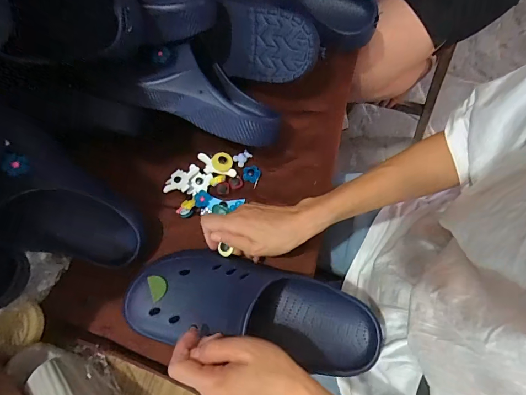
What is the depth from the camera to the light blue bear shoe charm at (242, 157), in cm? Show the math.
Opposite edges: (249, 152), (237, 165)
Physical size parallel to the image plane ≈ 2.6 cm
Size in pixels = √((249 - 237)² + (165 - 152)²) = 18 px
Focal length ≈ 340 px
Distance from the camera = focal length · physical size / size in pixels = 340 · 2.6 / 18 = 49.1 cm
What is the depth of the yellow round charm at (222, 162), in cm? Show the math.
Opposite edges: (211, 162), (233, 162)
Physical size parallel to the image plane ≈ 3.1 cm
Size in pixels = 233 - 211 = 22 px
Distance from the camera = focal length · physical size / size in pixels = 340 · 3.1 / 22 = 47.9 cm
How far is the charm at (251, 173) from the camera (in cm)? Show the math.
Opposite edges: (242, 174), (261, 174)
Physical size parallel to the image plane ≈ 2.7 cm
Size in pixels = 261 - 242 = 19 px
Distance from the camera = focal length · physical size / size in pixels = 340 · 2.7 / 19 = 48.3 cm
